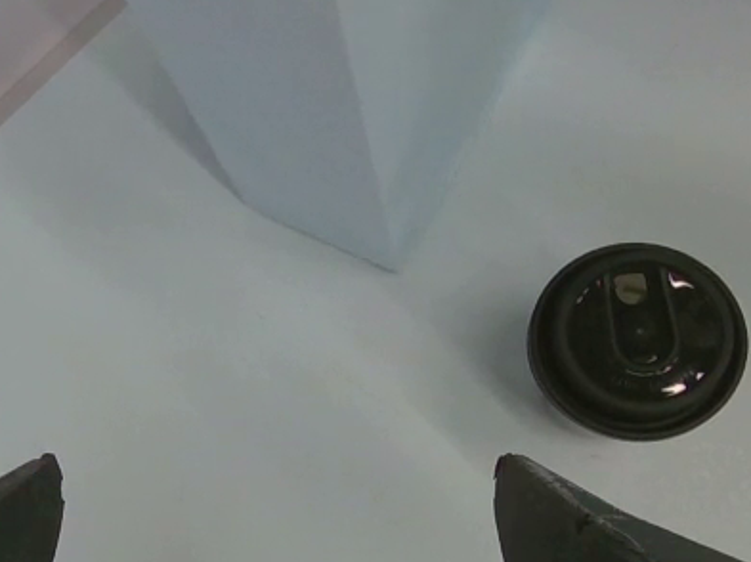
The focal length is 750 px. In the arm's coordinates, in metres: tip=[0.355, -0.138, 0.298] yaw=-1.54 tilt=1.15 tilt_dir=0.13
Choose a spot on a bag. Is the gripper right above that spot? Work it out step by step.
Bag: at (335, 54)
Spot straight below the gripper: (395, 545)
Error right in the image ≈ 0.003 m
Error up in the image ≈ 0.161 m
Image right, in the arm's axes = (cos(yaw), sin(yaw)) = (cos(-1.54), sin(-1.54)) = (0.031, -1.000)
Image up, in the arm's axes = (-sin(yaw), cos(yaw)) = (1.000, 0.031)
Move = error right × image right + error up × image up = 0.003 × (0.031, -1.000) + 0.161 × (1.000, 0.031) = (0.161, 0.002) m
New position = tip + move = (0.355, -0.138) + (0.161, 0.002) = (0.516, -0.136) m
Distance to move = √(0.161² + 0.002²) = 0.161 m
Lined up (within 0.02 m)? 0.161 ≥ 0.02, so no
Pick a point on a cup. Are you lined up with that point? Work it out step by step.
Cup: at (639, 339)
Spot straight below the gripper: (395, 545)
Error right in the image ≈ 0.117 m
Error up in the image ≈ 0.079 m
Image right, in the arm's axes = (cos(yaw), sin(yaw)) = (cos(-1.54), sin(-1.54)) = (0.031, -1.000)
Image up, in the arm's axes = (-sin(yaw), cos(yaw)) = (1.000, 0.031)
Move = error right × image right + error up × image up = 0.117 × (0.031, -1.000) + 0.079 × (1.000, 0.031) = (0.083, -0.115) m
New position = tip + move = (0.355, -0.138) + (0.083, -0.115) = (0.438, -0.253) m
Distance to move = √(0.083² + (-0.115)²) = 0.142 m
Lined up (within 0.02 m)? 0.142 ≥ 0.02, so no
